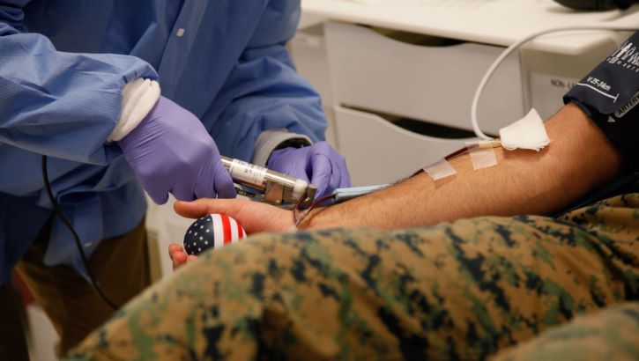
* **the cabinet drawer at (422, 78) depth:** 6 ft
* **the handheld clamping device depth (from camera):** 4 ft
